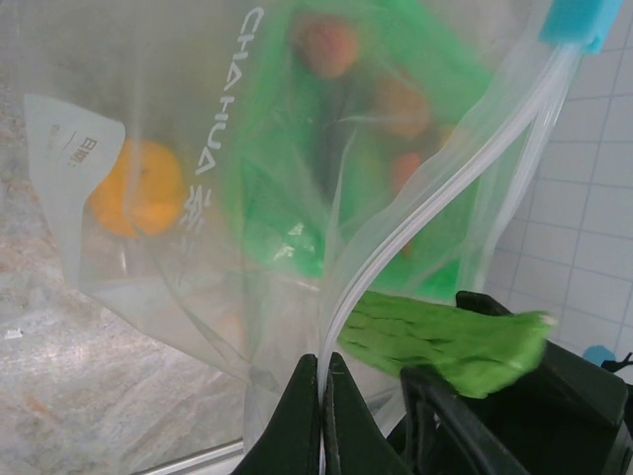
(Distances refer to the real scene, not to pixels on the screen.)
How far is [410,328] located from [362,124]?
262mm

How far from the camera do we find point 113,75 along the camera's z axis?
0.304 m

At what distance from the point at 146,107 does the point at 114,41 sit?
53mm

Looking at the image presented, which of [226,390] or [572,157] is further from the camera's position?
[572,157]

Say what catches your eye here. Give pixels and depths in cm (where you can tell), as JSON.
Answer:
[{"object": "orange citrus", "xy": [138, 188], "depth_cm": 32.1}, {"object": "zipper", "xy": [435, 198]}]

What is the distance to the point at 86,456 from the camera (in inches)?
14.03

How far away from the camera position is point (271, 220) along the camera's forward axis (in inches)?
14.17

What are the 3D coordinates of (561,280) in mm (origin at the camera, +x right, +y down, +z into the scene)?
(430, 72, 672)

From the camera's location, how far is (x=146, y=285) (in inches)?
13.77

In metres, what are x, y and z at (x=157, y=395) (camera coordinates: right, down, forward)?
(-0.158, 0.156, 0.385)

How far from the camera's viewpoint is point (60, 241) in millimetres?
308

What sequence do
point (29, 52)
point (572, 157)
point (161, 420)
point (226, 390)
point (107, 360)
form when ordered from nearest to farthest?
point (29, 52) < point (107, 360) < point (161, 420) < point (226, 390) < point (572, 157)

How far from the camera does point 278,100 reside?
0.359 meters

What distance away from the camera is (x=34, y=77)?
0.278m

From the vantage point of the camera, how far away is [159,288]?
1.164ft

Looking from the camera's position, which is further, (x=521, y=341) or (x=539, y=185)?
(x=539, y=185)

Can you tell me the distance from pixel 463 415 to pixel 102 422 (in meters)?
0.357

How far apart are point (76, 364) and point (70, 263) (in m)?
0.092
